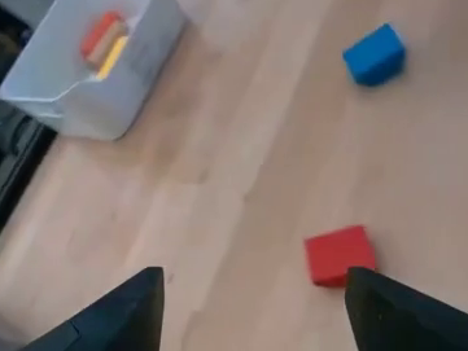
Which vertical edge of the frame is not the closest one to the blue block at (374, 57), left or right?
left
From the wrist camera's view, which side of the blue block at (374, 57) faces toward the gripper: left or right?
left
